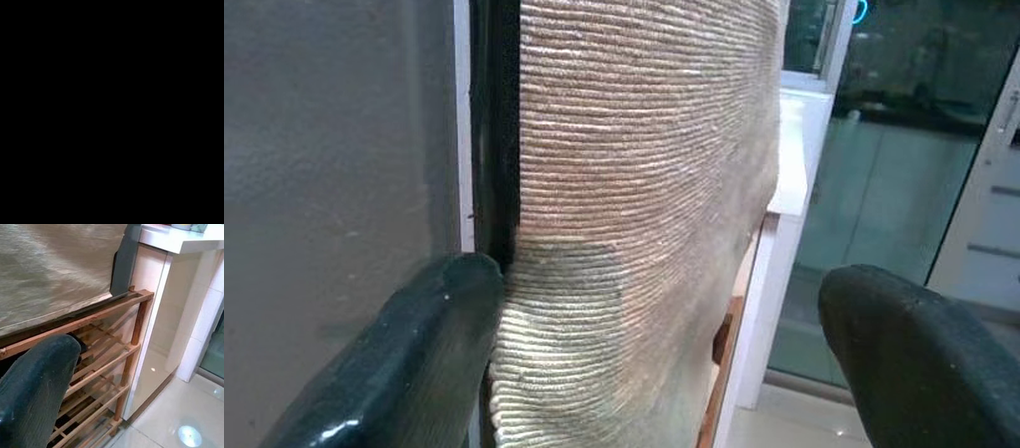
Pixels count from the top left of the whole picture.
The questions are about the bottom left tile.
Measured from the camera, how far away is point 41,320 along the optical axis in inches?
16.60

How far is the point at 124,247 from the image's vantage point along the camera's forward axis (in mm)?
512

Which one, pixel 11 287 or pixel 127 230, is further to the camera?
pixel 127 230

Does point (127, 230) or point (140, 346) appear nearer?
point (127, 230)

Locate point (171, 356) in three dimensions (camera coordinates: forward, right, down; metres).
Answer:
(1.052, 0.260, 0.091)

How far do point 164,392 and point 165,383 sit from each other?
0.058m

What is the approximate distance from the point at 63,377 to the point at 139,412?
101.9cm

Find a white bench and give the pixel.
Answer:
[187, 242]

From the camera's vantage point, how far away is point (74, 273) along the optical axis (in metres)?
0.430

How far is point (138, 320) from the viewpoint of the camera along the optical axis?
75.4 cm

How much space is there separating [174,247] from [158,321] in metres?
0.243

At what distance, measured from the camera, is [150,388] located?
39.68 inches

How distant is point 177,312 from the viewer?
2.865ft

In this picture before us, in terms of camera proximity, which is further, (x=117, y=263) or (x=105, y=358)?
(x=105, y=358)

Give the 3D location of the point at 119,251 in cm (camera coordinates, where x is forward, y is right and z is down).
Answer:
(50.5, 1.6, -17.3)

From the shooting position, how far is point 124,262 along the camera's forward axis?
1.789ft

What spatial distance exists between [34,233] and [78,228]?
78 mm

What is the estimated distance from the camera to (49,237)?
361mm
